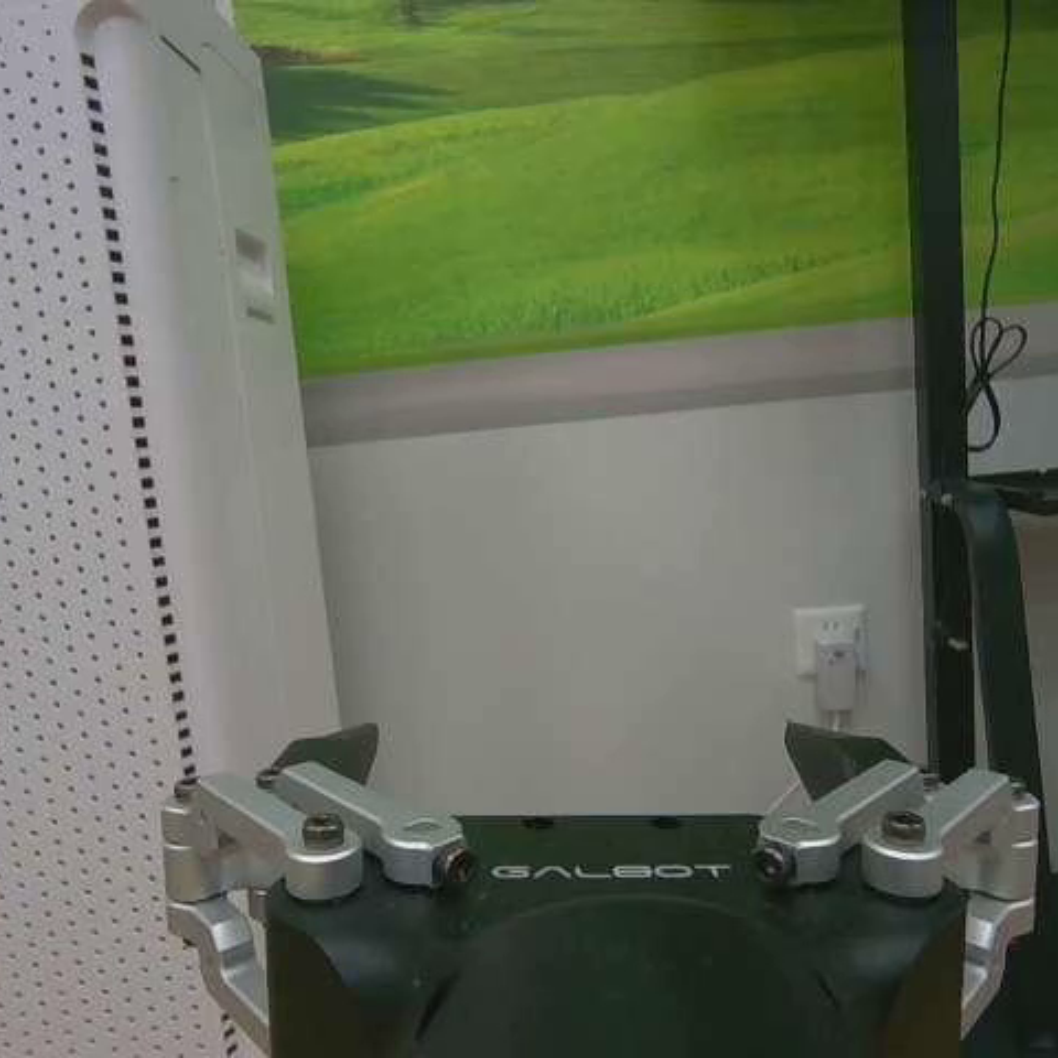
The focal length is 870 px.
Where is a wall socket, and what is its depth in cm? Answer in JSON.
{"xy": [816, 622], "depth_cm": 104.6}
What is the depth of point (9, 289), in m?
0.57
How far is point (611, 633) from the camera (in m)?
1.07
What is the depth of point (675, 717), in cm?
108.1
